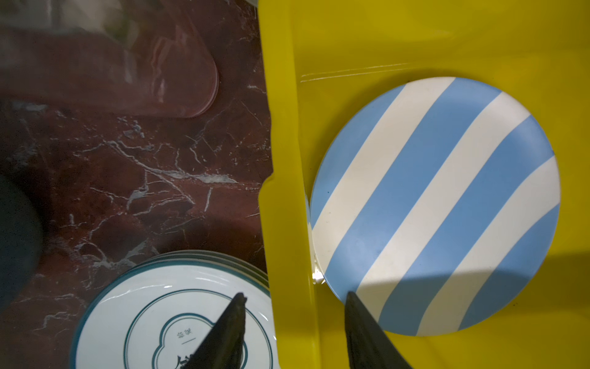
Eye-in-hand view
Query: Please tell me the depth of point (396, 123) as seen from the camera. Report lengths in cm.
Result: Roughly 16.5cm.
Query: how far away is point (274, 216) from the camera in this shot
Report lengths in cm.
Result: About 9.0cm.
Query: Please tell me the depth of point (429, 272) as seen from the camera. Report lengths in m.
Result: Roughly 0.182m.
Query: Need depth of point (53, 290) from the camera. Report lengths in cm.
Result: About 20.0cm from the camera.
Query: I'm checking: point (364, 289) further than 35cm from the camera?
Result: no
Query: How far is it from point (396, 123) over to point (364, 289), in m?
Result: They're about 0.135m apart.
